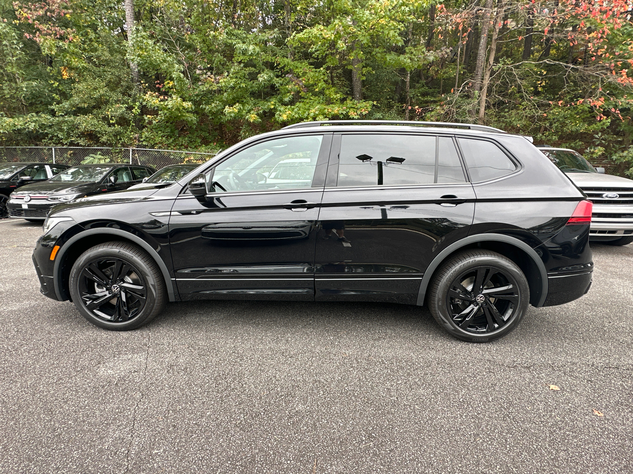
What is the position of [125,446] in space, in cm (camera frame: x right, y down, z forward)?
(-102, 112, 179)

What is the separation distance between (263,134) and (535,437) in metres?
2.87

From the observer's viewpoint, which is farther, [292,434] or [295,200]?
[295,200]

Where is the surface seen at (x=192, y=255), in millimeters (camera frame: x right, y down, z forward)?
(-1045, 158, 2826)

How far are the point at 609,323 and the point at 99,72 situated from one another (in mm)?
18234

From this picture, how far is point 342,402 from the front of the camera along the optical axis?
214 cm

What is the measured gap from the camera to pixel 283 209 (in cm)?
274

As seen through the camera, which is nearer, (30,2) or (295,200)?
(295,200)

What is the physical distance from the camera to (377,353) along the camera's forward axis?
8.80ft

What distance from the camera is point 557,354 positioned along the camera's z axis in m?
2.71

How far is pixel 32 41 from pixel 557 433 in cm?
2283

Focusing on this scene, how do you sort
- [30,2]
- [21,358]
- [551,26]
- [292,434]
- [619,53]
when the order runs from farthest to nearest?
[30,2] → [551,26] → [619,53] → [21,358] → [292,434]

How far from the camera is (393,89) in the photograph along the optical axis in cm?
1823

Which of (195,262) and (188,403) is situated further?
(195,262)

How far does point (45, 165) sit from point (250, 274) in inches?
396

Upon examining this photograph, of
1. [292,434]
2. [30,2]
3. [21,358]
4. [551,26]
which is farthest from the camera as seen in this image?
[30,2]

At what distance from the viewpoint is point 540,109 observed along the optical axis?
13.3 m

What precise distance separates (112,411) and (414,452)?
178 centimetres

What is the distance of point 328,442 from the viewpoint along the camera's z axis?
72.1 inches

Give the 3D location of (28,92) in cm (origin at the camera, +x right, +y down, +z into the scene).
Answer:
(-1214, -611, 1412)

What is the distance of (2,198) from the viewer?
8.45 metres

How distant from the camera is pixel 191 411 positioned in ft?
6.71

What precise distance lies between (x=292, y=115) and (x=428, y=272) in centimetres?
1192
